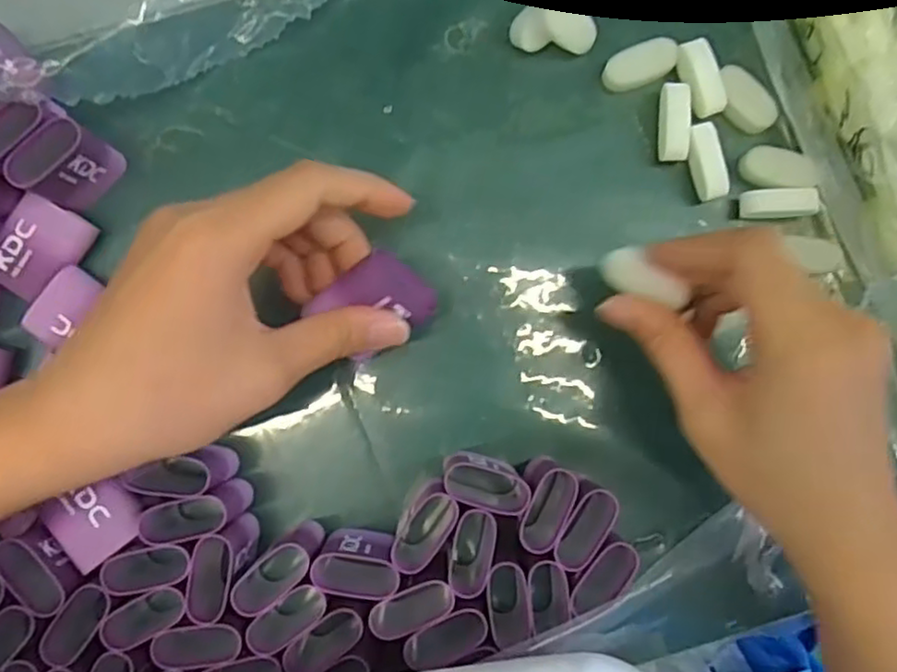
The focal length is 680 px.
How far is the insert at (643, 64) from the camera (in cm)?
31.3
